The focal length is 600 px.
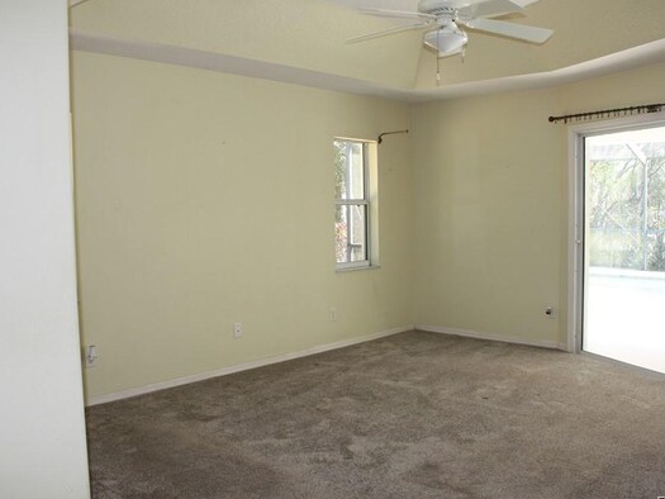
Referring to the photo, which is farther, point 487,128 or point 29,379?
point 487,128

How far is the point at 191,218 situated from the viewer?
15.5 feet

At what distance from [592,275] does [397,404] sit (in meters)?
2.42

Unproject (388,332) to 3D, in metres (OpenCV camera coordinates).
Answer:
(0.59, 0.88, 6.38)

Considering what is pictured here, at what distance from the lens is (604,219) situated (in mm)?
5213

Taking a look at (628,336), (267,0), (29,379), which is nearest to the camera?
(29,379)

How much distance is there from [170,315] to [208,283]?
1.33 feet

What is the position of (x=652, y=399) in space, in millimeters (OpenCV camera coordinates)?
(2214, 1036, 4115)

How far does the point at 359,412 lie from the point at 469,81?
124 inches

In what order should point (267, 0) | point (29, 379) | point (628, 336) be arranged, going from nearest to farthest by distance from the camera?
point (29, 379)
point (267, 0)
point (628, 336)

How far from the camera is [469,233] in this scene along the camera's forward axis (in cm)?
617

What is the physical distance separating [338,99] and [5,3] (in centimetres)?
464

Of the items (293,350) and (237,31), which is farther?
(293,350)

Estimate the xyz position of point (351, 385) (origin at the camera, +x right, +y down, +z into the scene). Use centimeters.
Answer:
(15, 104, 458)

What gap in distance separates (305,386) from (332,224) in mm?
1770

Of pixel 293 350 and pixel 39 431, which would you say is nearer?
pixel 39 431

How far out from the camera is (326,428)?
12.1 ft

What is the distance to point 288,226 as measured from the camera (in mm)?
5404

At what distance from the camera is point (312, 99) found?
18.2 ft

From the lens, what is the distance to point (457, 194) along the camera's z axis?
6232 millimetres

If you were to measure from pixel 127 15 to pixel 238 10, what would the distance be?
29.9 inches

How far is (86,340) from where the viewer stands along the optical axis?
13.7 feet

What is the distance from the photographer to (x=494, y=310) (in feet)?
19.7
